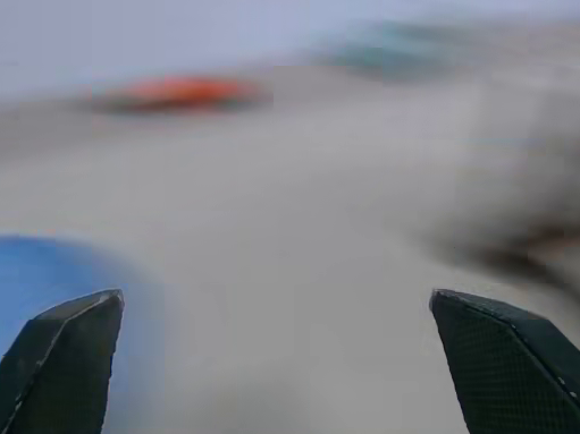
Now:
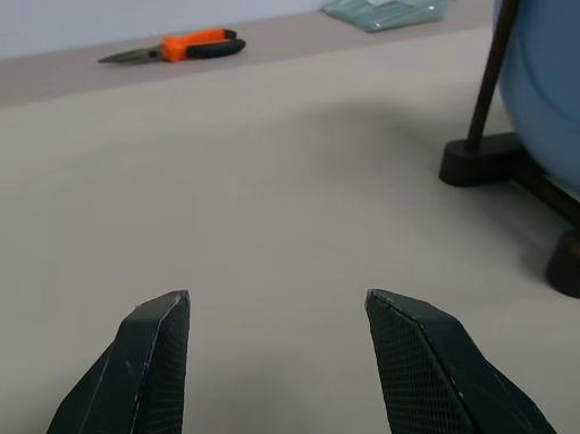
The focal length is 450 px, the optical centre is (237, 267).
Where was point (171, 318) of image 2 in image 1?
on the gripper
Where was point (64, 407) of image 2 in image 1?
on the gripper
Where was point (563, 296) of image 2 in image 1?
hidden
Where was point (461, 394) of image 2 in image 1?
on the gripper
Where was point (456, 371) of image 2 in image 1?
on the gripper
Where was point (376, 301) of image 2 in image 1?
on the gripper
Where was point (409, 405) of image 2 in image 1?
on the gripper
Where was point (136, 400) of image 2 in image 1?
on the gripper
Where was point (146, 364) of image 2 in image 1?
on the gripper
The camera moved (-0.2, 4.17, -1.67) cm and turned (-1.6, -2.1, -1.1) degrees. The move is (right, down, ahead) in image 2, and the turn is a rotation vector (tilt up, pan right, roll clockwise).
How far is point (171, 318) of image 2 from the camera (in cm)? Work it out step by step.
Match in image 1: it moves with the camera, so can't triangulate
Depth by eye ≈ 8.4 cm
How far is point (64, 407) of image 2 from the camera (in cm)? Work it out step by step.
Match in image 1: it moves with the camera, so can't triangulate
Depth by eye ≈ 6.6 cm
